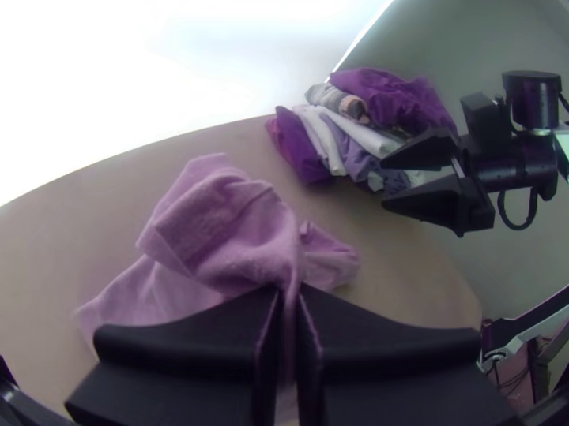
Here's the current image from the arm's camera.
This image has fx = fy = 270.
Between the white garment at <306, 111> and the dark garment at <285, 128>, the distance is 2 inches.
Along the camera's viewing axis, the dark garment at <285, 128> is 19 inches out.
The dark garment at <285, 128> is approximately 2 inches in width.
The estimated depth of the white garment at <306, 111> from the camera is 19 inches.
